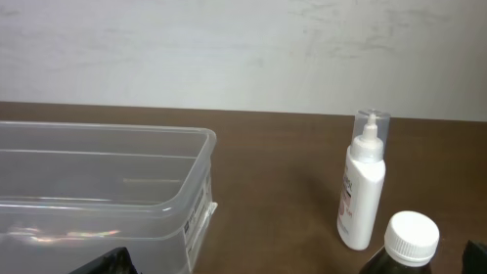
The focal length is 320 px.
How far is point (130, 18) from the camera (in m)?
0.558
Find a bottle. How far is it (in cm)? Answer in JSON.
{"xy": [364, 170], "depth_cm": 28.0}
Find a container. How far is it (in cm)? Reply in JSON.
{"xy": [90, 188], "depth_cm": 37.1}
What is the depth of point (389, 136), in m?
0.550
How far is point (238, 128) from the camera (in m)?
0.561
